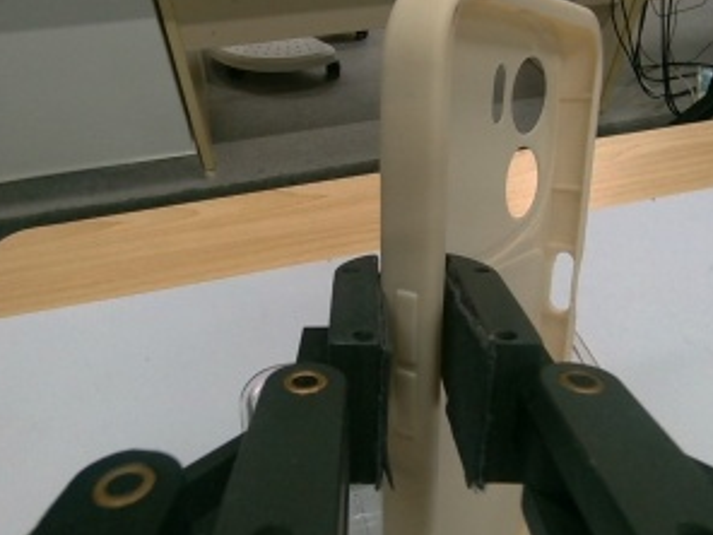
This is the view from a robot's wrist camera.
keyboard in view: no
phone case pixel: (490, 162)
point (451, 30) distance to camera (inches): 3.2
